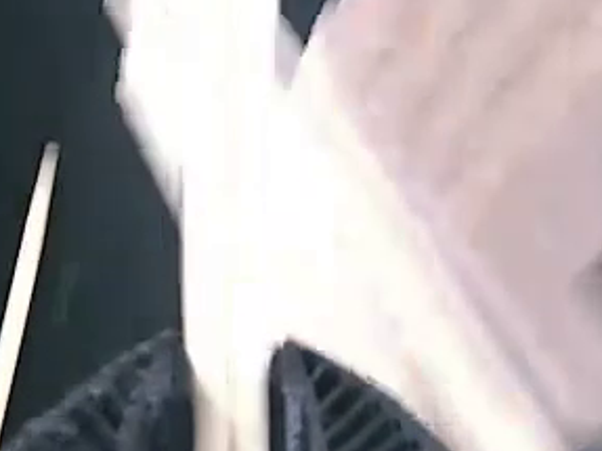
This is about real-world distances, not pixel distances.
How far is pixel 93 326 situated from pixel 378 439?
158mm

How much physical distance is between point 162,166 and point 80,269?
0.04 m

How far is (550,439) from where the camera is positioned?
267 mm

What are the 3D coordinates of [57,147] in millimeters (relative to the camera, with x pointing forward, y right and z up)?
(267, -68, 22)

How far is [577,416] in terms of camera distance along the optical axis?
0.27 m

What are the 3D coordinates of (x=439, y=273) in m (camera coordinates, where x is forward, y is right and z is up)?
(0.269, 0.039, -0.014)

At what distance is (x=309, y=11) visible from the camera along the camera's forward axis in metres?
0.30

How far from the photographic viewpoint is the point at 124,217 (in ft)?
0.87

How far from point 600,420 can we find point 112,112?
164 millimetres

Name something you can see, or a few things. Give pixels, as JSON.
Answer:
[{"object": "chopstick", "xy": [227, 61]}]

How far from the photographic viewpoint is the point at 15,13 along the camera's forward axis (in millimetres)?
277

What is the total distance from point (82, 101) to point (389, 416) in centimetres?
18.5

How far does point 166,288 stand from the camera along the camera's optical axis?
261 mm

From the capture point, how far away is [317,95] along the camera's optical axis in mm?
284

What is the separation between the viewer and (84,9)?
0.927 feet
